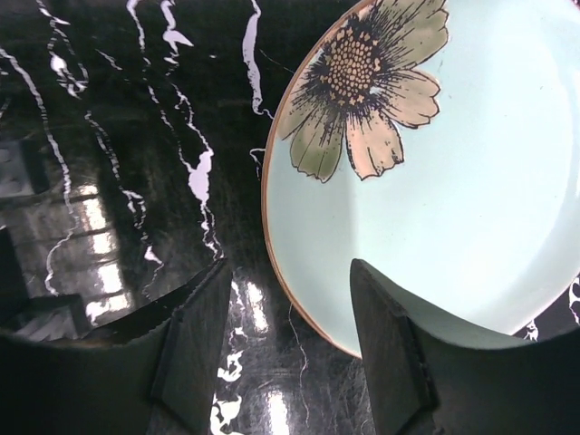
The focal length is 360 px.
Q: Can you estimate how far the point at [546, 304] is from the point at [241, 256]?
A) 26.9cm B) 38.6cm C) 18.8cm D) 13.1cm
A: C
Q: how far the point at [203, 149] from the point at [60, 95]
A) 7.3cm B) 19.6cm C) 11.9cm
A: A
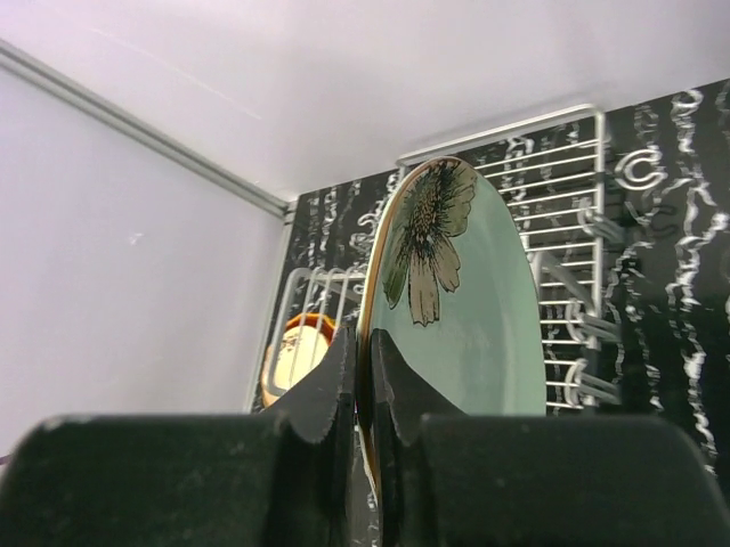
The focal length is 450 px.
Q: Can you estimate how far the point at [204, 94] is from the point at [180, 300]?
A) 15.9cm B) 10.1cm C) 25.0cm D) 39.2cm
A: D
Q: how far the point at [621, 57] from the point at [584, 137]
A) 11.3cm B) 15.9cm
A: A
